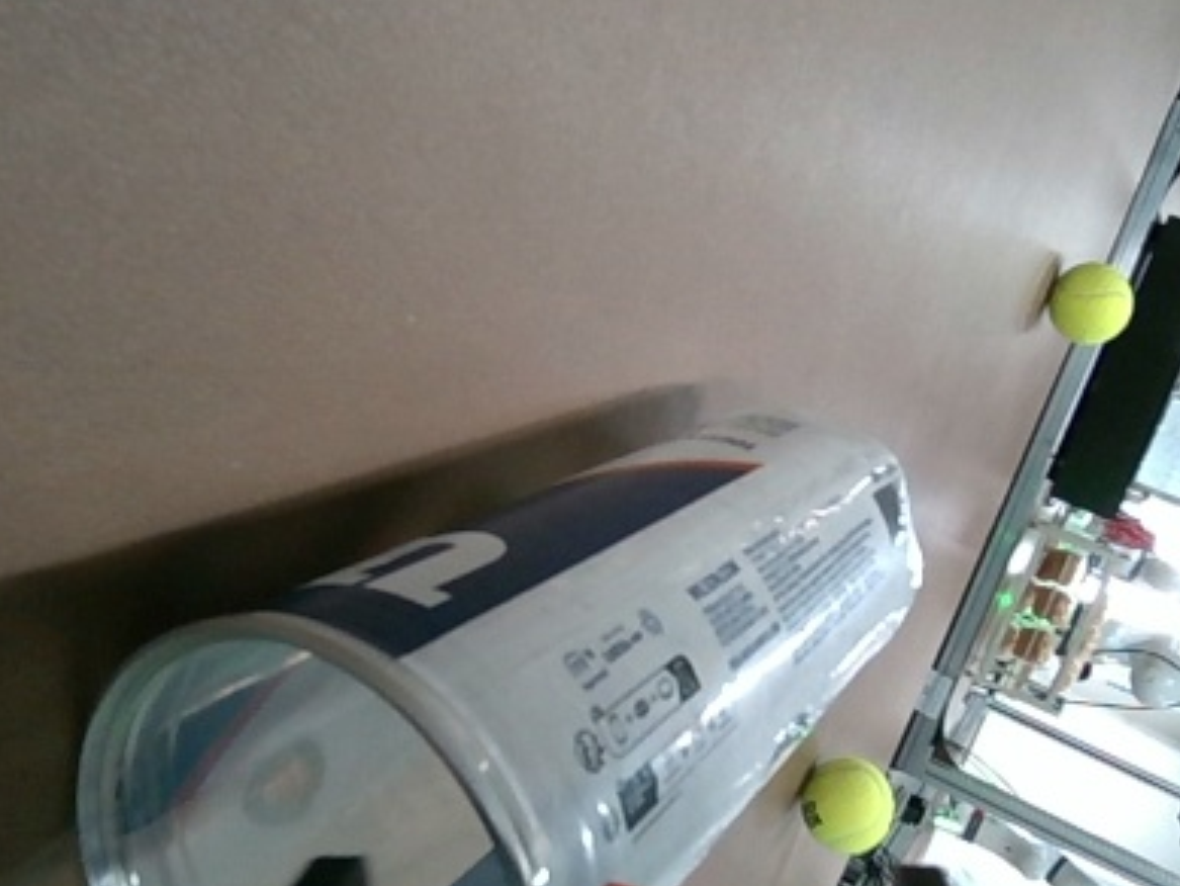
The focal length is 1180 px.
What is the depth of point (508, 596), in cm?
16.5
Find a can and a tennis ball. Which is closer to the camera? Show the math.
Can: at (523, 708), depth ~ 15.0 cm
Tennis ball: at (847, 796), depth ~ 83.4 cm
Comparison: 15.0 < 83.4
Closer to the camera: can
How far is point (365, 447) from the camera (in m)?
0.19
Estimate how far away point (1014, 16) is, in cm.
47.6
